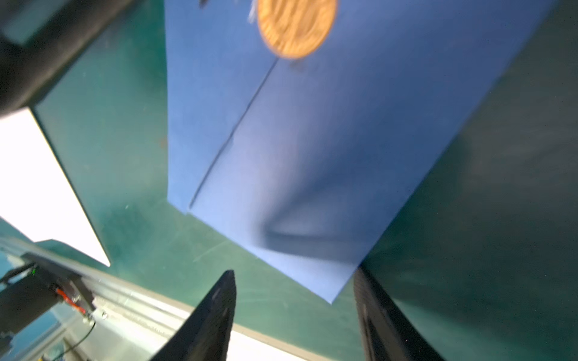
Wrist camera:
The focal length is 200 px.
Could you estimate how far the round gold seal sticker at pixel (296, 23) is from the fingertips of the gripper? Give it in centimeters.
approximately 9.8 cm
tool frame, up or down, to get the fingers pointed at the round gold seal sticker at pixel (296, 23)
up
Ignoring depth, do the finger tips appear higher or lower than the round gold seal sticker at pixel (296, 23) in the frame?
lower
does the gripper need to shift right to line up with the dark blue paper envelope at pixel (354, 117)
yes
